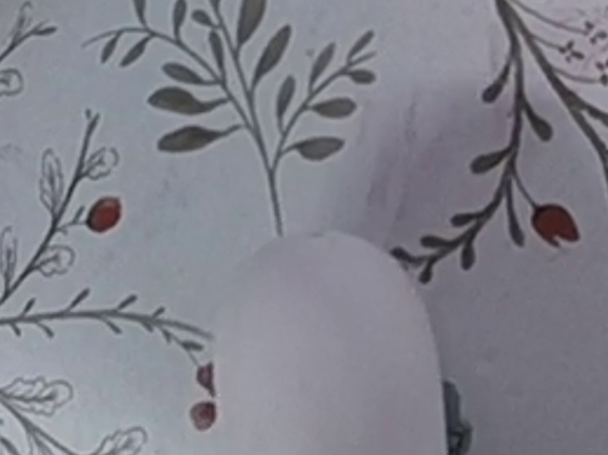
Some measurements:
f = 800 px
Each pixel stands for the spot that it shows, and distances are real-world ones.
The estimated distance from the point at column 362, row 381 to the point at column 468, row 299 is 3.5 cm.
By my estimate, the point at column 109, row 324 is 13.4 cm from the camera.
Taking depth into account, the point at column 205, row 130 and the point at column 566, row 277 are 6.0 cm apart.
Looking at the point at column 205, row 130 and the point at column 566, row 277, the camera sits closer to the point at column 566, row 277.
Along the camera's viewing axis, the point at column 34, row 284 is 14.2 cm out.
